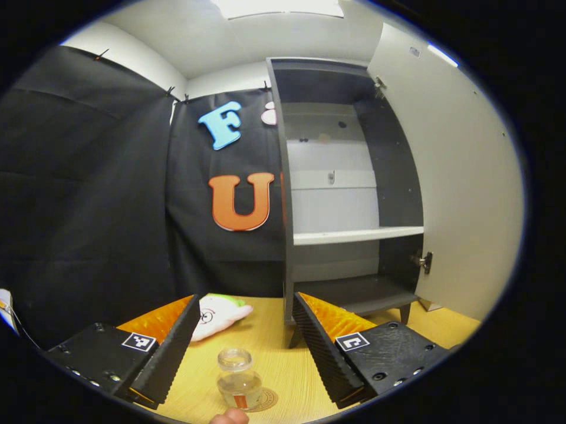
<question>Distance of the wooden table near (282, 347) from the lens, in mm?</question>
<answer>370 mm</answer>
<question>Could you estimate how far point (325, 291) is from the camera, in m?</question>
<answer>0.49 m</answer>
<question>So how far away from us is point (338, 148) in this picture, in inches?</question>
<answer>26 in</answer>
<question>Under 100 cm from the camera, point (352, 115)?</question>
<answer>yes</answer>
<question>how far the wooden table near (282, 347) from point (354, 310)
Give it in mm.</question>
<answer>216 mm</answer>
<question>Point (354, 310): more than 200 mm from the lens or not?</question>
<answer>yes</answer>
